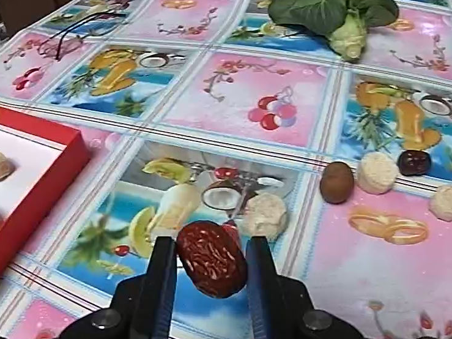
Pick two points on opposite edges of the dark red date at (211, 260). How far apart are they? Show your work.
Physical size ≈ 2.7 cm
Edge pixels: (201, 220), (222, 298)
Apparent size = √((222 − 201)² + (298 − 220)²) = 81 px
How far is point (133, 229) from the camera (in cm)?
23.1
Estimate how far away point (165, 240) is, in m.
0.116
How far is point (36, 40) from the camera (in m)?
0.460
